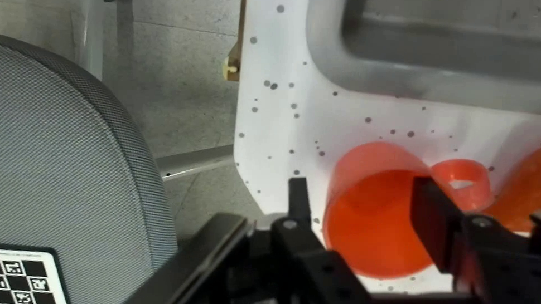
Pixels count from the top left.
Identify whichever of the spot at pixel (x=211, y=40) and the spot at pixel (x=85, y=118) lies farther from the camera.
spot at pixel (x=211, y=40)
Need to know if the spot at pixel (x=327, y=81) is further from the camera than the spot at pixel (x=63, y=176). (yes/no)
No.
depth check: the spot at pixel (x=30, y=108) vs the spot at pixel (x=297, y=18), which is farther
spot at pixel (x=30, y=108)
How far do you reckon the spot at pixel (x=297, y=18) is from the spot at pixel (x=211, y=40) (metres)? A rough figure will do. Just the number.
0.56
